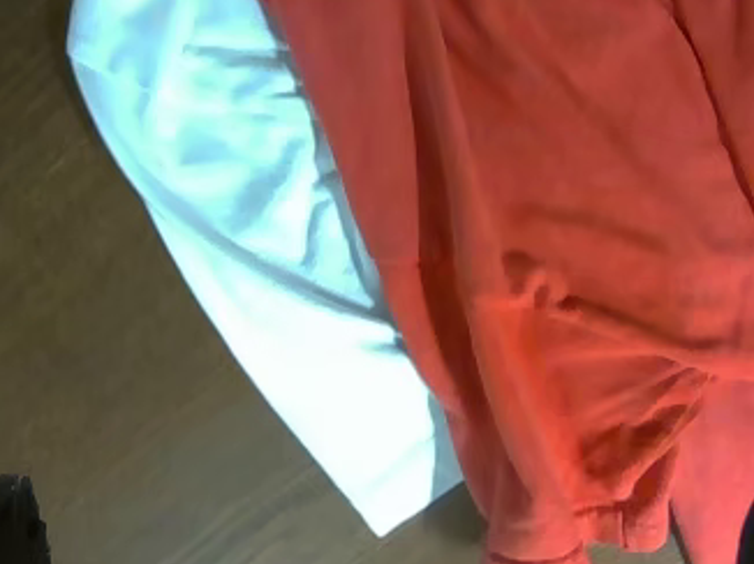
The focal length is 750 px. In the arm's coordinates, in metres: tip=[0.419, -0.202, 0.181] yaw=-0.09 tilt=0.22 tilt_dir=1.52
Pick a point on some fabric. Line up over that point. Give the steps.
Fabric: at (195, 100)
Where the gripper would land: (398, 245)
Error right in the image ≈ -0.071 m
Error up in the image ≈ 0.050 m
Image right, in the arm's axes = (cos(yaw), sin(yaw)) = (cos(-0.09), sin(-0.09)) = (0.996, -0.090)
Image up, in the arm's axes = (-sin(yaw), cos(yaw)) = (0.090, 0.996)
Move = error right × image right + error up × image up = -0.071 × (0.996, -0.090) + 0.050 × (0.090, 0.996) = (-0.066, 0.056) m
Goal = tip + move = (0.419, -0.202) + (-0.066, 0.056) = (0.353, -0.146) m
Distance to move = √((-0.066)² + 0.056²) = 0.087 m
Already lined up (within 0.02 m)? 0.087 ≥ 0.02, so no
